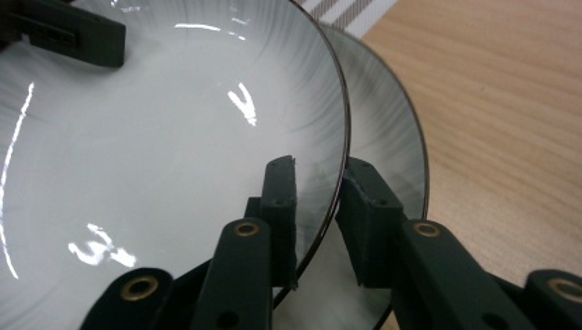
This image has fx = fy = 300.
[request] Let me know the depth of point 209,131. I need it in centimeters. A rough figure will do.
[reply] 16 cm
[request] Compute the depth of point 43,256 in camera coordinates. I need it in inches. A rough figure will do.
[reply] 5 in
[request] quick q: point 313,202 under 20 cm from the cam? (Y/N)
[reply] Y
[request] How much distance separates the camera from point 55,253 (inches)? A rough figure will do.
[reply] 5 in
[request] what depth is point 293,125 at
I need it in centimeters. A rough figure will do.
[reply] 14 cm
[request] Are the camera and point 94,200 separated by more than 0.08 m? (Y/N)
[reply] Y
